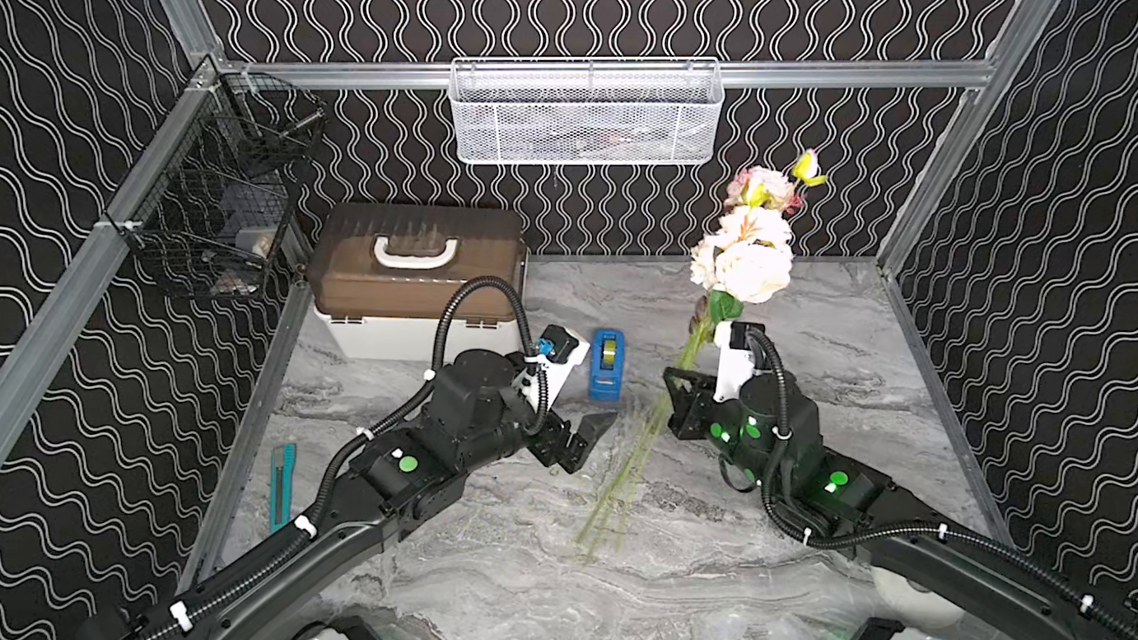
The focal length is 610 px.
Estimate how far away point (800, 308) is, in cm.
115.0
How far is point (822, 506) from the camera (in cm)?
55.7
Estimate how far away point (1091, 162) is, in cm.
77.7
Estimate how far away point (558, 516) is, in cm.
89.9
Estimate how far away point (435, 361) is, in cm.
54.5
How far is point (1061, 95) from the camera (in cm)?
83.2
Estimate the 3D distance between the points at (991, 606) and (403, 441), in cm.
49.6
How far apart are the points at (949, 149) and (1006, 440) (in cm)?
48.2
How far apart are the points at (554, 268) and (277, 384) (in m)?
0.542
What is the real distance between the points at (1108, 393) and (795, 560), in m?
0.434
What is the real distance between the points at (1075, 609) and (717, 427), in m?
0.314
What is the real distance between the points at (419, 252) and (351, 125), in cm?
28.7
